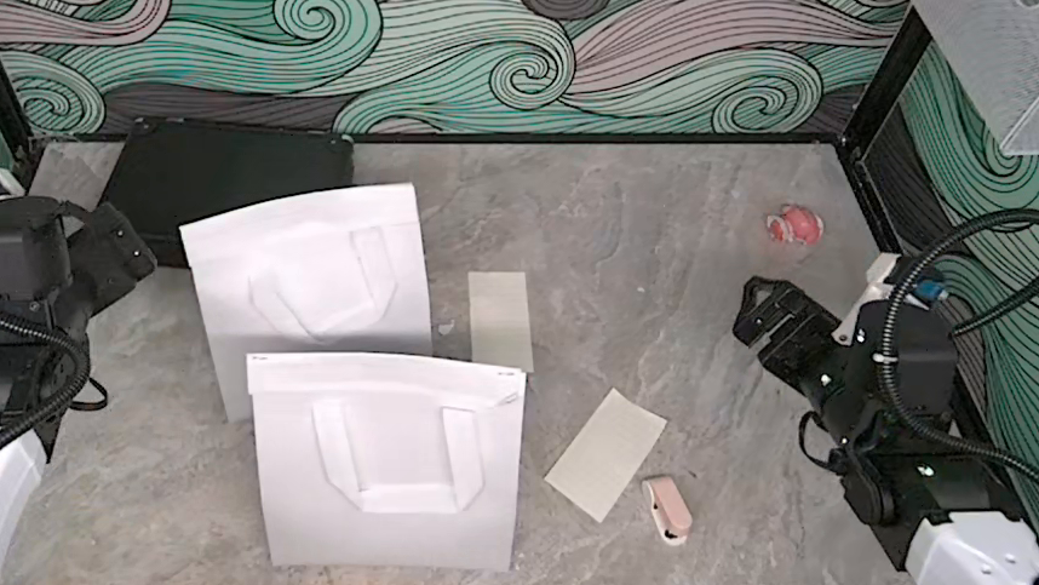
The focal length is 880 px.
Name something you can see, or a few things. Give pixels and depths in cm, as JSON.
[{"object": "small pink toy figure", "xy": [792, 224], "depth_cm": 110.7}]
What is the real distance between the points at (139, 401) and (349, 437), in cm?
33.6
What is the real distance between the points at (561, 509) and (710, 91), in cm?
63.8
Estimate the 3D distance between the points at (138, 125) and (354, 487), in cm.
62.0
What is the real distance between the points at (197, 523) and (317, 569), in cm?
13.2
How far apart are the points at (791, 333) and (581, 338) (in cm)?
32.7
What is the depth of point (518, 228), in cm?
114.0
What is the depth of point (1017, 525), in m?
0.549
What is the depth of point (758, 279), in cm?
79.7
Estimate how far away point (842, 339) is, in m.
0.725
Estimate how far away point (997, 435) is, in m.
0.996
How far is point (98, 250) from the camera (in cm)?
69.6
